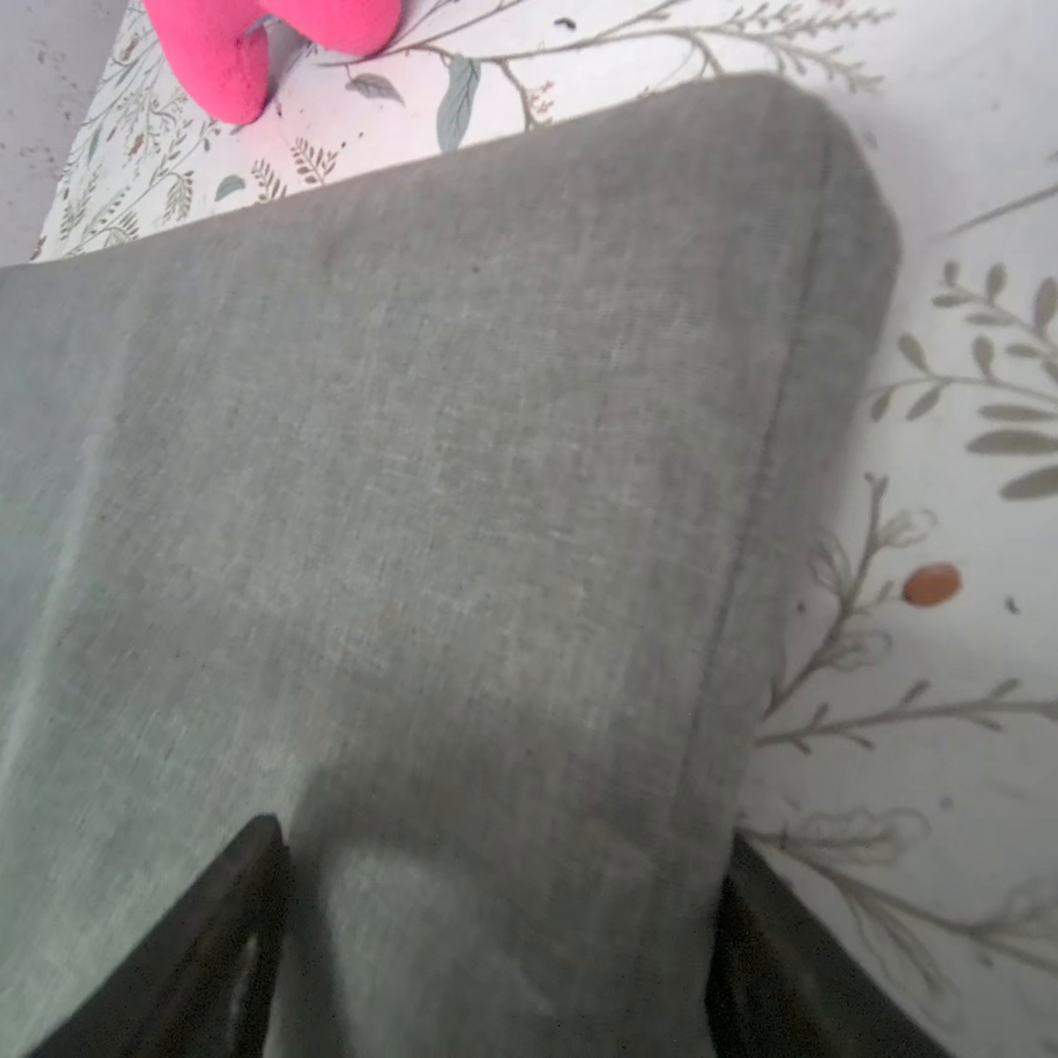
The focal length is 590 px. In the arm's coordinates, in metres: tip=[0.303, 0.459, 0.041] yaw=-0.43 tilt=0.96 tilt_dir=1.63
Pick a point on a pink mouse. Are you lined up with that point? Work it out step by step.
Pink mouse: pixel (210, 34)
Where the gripper would land, going straight down: (491, 859)
Gap right in the image: about -0.109 m
Gap up in the image: about 0.246 m
Image right, in the arm's axes = (cos(yaw), sin(yaw)) = (cos(-0.43), sin(-0.43)) = (0.909, -0.417)
Image up, in the arm's axes = (-sin(yaw), cos(yaw)) = (0.417, 0.909)
Move = gap right * image right + gap up * image up = -0.109 * (0.909, -0.417) + 0.246 * (0.417, 0.909) = (0.004, 0.269) m
Target = tip + move = (0.303, 0.459) + (0.004, 0.269) = (0.307, 0.728) m
Distance to move = sqrt(0.004^2 + 0.269^2) = 0.269 m
Lined up (within 0.02 m)? 0.269 >= 0.02, so no
